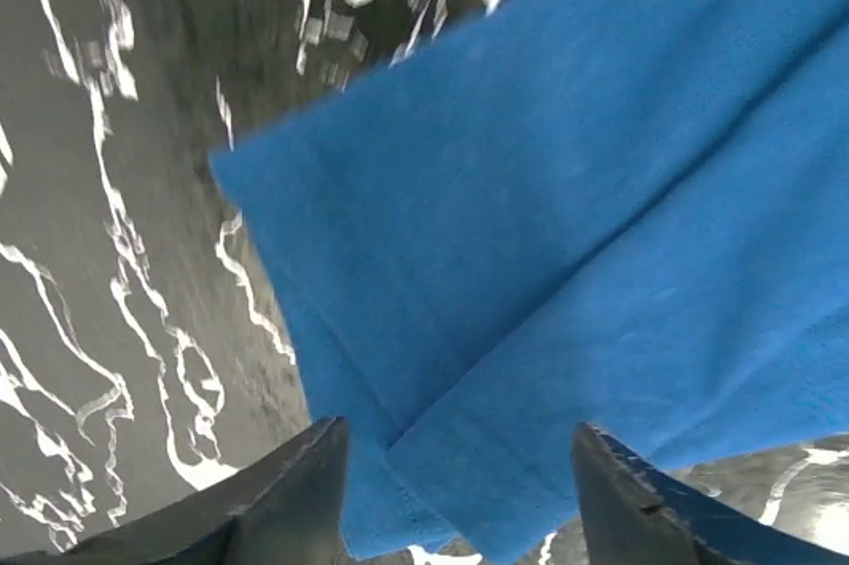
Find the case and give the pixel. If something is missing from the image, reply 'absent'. absent
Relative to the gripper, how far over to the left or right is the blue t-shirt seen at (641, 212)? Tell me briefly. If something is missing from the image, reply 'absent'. 0.047 meters right, more or less.
